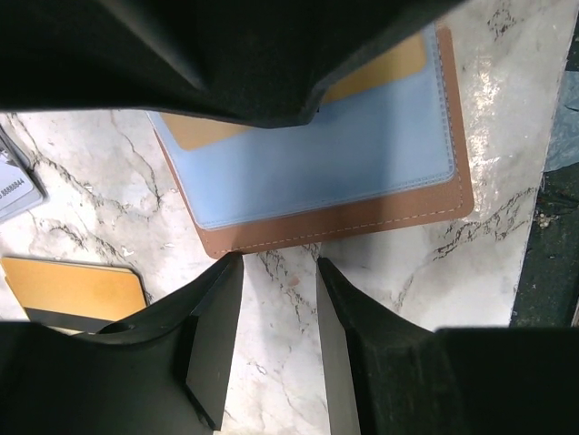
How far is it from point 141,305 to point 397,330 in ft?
0.502

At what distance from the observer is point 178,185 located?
0.458 ft

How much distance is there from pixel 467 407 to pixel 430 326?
0.138m

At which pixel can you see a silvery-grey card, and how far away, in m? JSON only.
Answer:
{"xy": [14, 187], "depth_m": 0.166}

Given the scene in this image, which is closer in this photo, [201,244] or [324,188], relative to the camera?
[324,188]

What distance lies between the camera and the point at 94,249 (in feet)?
0.589

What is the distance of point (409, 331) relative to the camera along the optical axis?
0.237 ft

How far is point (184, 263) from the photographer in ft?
0.557

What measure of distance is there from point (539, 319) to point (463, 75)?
12.2 centimetres

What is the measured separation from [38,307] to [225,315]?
6.26 inches

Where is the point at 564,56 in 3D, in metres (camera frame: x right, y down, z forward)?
(0.079, -0.046, 0.102)

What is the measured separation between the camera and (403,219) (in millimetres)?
127

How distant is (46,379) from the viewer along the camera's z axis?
0.125 ft

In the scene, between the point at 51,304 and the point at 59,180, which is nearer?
the point at 59,180

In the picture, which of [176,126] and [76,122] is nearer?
[176,126]

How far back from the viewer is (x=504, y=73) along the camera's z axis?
0.350 feet

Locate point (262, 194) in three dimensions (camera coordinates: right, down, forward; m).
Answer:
(-0.010, -0.008, 0.130)

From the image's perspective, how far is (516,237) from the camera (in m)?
0.128
